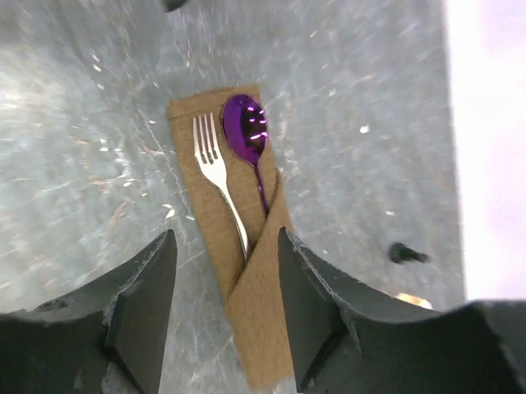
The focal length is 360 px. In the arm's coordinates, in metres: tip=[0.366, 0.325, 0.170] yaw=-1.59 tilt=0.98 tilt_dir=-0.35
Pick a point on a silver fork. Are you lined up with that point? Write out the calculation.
Silver fork: pixel (207, 152)
Where the gripper would land if lowered vertically: (146, 221)
Error right in the image: about 0.045 m
Error up in the image: about 0.056 m
Image right, in the arm's axes = (cos(yaw), sin(yaw)) = (cos(-1.59), sin(-1.59)) = (-0.019, -1.000)
Image up, in the arm's axes = (-sin(yaw), cos(yaw)) = (1.000, -0.019)
Move = error right * image right + error up * image up = 0.045 * (-0.019, -1.000) + 0.056 * (1.000, -0.019) = (0.055, -0.046) m
New position = tip + move = (0.366, 0.325) + (0.055, -0.046) = (0.421, 0.279) m
Length of the move = sqrt(0.055^2 + (-0.046)^2) = 0.072 m
Lined up (within 0.02 m)? 0.072 >= 0.02, so no
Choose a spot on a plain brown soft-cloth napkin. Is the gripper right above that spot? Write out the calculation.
Plain brown soft-cloth napkin: pixel (248, 281)
Where the gripper would land if lowered vertically: (146, 221)
Error right in the image: about 0.079 m
Error up in the image: about -0.050 m
Image right, in the arm's axes = (cos(yaw), sin(yaw)) = (cos(-1.59), sin(-1.59)) = (-0.019, -1.000)
Image up, in the arm's axes = (-sin(yaw), cos(yaw)) = (1.000, -0.019)
Move = error right * image right + error up * image up = 0.079 * (-0.019, -1.000) + (-0.050) * (1.000, -0.019) = (-0.052, -0.078) m
New position = tip + move = (0.366, 0.325) + (-0.052, -0.078) = (0.314, 0.247) m
Length of the move = sqrt((-0.052)^2 + (-0.078)^2) = 0.094 m
Lined up (within 0.02 m)? 0.094 >= 0.02, so no
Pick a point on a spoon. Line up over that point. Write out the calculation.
Spoon: pixel (243, 119)
Where the gripper would land if lowered vertically: (146, 221)
Error right in the image: about 0.071 m
Error up in the image: about 0.082 m
Image right, in the arm's axes = (cos(yaw), sin(yaw)) = (cos(-1.59), sin(-1.59)) = (-0.019, -1.000)
Image up, in the arm's axes = (-sin(yaw), cos(yaw)) = (1.000, -0.019)
Move = error right * image right + error up * image up = 0.071 * (-0.019, -1.000) + 0.082 * (1.000, -0.019) = (0.081, -0.073) m
New position = tip + move = (0.366, 0.325) + (0.081, -0.073) = (0.447, 0.252) m
Length of the move = sqrt(0.081^2 + (-0.073)^2) = 0.109 m
Lined up to begin with (within 0.02 m)? 0.109 >= 0.02, so no
